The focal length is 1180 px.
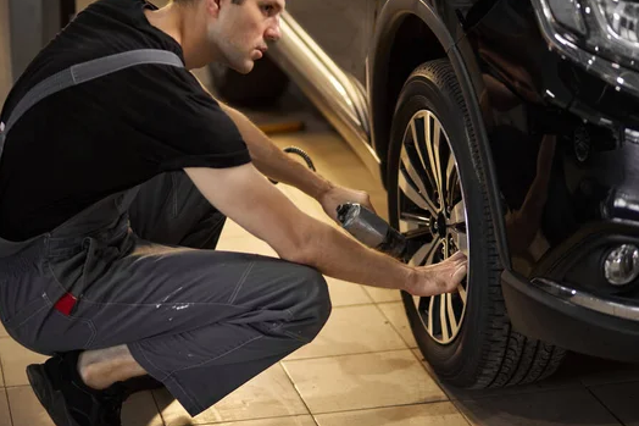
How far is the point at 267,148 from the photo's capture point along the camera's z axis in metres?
2.79

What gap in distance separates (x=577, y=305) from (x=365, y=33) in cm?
112

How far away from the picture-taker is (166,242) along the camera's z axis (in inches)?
111

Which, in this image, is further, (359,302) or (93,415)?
(359,302)

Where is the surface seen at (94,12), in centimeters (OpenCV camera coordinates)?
(-46, -41, 243)

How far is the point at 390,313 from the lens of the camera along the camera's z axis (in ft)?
10.8

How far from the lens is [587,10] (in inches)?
85.8

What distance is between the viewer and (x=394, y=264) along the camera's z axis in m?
2.43

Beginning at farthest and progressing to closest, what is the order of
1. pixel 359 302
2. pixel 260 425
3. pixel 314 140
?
pixel 314 140
pixel 359 302
pixel 260 425

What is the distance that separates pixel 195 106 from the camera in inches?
87.9

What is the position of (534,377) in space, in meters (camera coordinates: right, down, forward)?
(0.51, 0.39, 2.80)

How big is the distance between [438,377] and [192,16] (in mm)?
1119

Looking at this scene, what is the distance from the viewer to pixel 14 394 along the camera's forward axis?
2816mm

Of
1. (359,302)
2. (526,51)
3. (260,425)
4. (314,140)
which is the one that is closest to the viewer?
(526,51)

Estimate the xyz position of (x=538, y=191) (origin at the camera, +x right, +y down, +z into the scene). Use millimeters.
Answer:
(419, -42, 2250)

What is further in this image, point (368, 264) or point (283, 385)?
point (283, 385)

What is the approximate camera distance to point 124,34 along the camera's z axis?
232 centimetres

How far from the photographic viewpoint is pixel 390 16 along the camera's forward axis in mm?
2835

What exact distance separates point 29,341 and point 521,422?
1.13m

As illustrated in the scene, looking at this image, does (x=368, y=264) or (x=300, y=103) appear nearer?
(x=368, y=264)

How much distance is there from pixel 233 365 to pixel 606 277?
2.57ft

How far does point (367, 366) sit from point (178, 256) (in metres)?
0.71

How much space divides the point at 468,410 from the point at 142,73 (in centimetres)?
114
